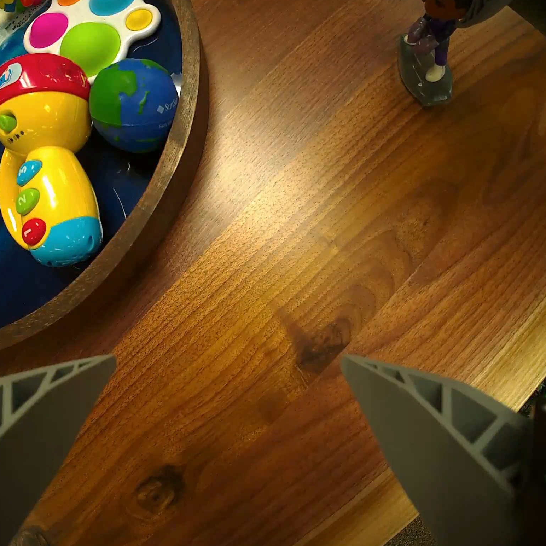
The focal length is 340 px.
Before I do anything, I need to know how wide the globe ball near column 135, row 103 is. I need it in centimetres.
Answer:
5.7 centimetres
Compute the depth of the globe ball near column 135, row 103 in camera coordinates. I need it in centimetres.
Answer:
21.2 centimetres
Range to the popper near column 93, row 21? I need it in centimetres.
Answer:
28.5 centimetres
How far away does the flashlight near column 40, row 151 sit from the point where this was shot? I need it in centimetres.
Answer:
22.3 centimetres
